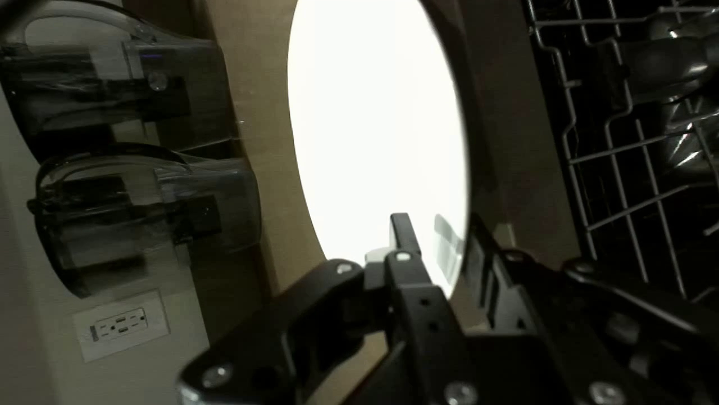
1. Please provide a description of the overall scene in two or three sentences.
The view shows a kitchen area turned on its side, with a black gripper reaching toward a bright white, rounded object. Two transparent pitcher-like containers with handles stand near a wall that has an electrical outlet. On the opposite side, a wire rack holds some shiny items in a dark space.
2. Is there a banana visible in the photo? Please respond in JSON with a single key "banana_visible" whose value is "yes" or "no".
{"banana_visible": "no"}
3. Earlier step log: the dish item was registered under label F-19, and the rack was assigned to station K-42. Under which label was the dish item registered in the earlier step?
Label F-19
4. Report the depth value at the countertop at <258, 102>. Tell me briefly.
The countertop at <258, 102> is at a depth of 49 centimetres.
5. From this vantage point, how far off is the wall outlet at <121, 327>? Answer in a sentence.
The wall outlet at <121, 327> appears at a camera distance of 66 centimetres.
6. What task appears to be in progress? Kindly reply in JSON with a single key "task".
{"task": "handling a white plate-like object with the gripper near a dish rack"}
